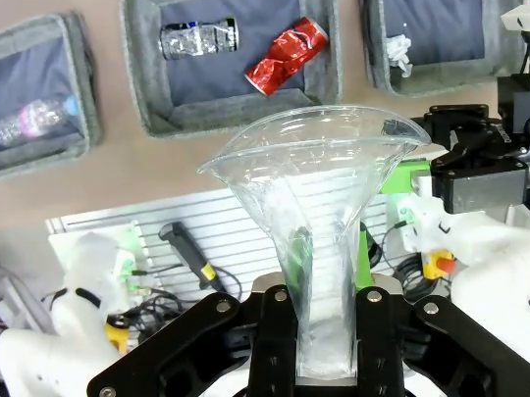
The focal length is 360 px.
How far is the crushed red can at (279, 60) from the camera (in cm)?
50.7
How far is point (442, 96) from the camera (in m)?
0.616
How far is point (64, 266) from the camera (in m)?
0.705
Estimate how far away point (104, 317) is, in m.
0.568
